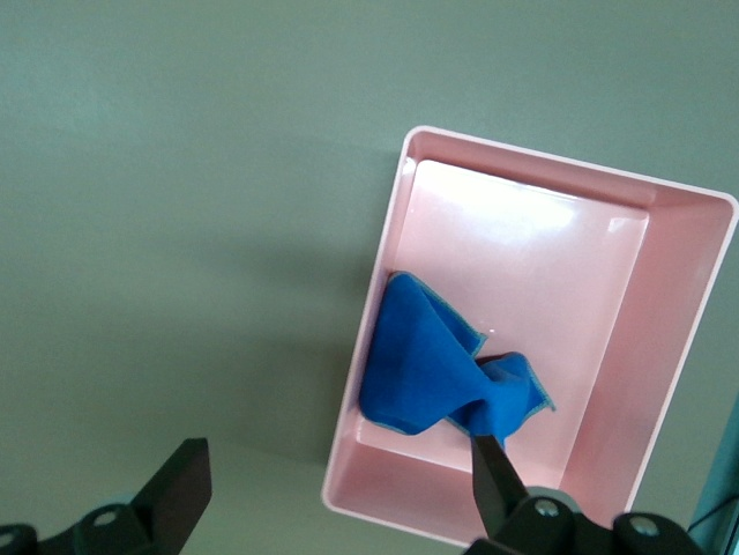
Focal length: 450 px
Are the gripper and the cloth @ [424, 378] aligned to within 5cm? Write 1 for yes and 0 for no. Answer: 0
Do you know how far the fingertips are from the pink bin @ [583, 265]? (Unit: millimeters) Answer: Measured from the fingertips, the pink bin @ [583, 265] is 343mm away.
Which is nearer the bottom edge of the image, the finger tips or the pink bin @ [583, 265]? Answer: The finger tips are nearer the bottom of the image than the pink bin @ [583, 265].
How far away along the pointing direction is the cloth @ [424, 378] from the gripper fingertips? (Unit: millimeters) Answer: The gripper's remaining advance to be level with the cloth @ [424, 378] is 210mm.
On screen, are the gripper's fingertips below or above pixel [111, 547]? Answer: The gripper's fingertips appear above pixel [111, 547] in the photo.
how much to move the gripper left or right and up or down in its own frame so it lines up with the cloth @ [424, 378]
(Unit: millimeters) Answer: In the gripper's own frame, pointing the fingers straight at the cloth @ [424, 378] calls for a shift of 57mm to the right and 49mm down.
